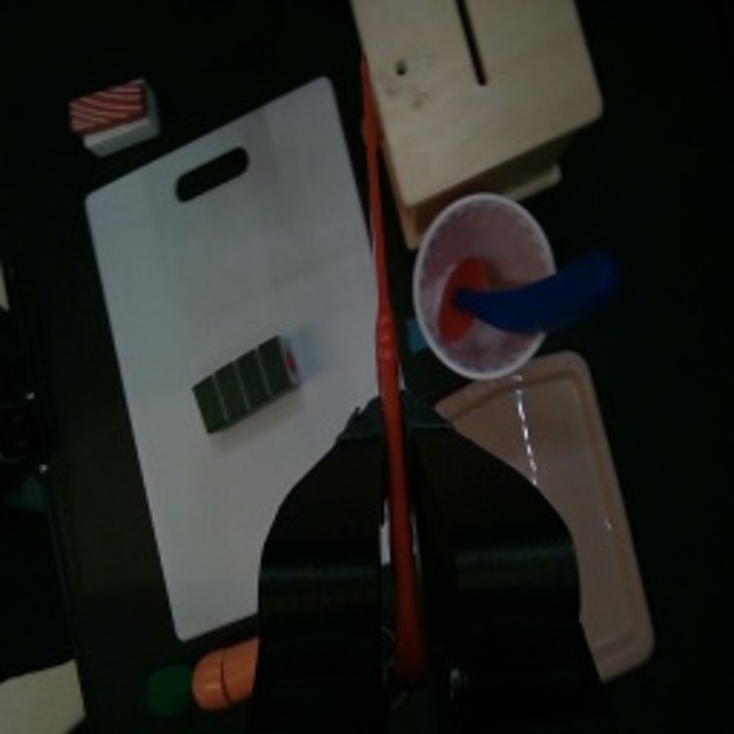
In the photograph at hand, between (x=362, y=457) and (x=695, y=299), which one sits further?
(x=695, y=299)

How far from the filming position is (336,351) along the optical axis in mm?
440

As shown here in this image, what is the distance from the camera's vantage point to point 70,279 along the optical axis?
47.3cm

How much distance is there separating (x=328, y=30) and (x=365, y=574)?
479mm

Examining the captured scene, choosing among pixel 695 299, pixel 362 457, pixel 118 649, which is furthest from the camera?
pixel 118 649

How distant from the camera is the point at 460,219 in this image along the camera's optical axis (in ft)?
1.12

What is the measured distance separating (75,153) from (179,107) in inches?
4.76

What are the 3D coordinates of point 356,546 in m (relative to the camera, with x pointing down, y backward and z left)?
(0.022, -0.074, 0.002)

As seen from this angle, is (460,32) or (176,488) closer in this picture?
(460,32)

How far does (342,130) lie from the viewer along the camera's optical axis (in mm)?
449

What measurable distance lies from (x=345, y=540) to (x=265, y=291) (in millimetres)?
396

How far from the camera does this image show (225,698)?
1.315 feet

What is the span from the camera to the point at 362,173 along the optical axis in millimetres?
445

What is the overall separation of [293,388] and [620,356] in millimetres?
305

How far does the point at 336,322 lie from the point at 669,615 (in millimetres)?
365

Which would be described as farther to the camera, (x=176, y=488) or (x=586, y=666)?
(x=176, y=488)

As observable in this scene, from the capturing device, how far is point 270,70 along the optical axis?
1.506 feet

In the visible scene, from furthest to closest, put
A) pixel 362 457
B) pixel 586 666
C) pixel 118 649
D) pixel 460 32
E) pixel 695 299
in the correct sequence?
pixel 118 649, pixel 695 299, pixel 460 32, pixel 362 457, pixel 586 666

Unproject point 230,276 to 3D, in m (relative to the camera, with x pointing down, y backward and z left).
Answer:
(-0.069, -0.454, 0.141)

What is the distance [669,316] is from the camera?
16.17 inches

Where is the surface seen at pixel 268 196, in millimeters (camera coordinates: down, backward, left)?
(-130, -453, 103)

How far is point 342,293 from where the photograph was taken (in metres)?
0.44

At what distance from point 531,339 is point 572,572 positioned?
10.38 inches
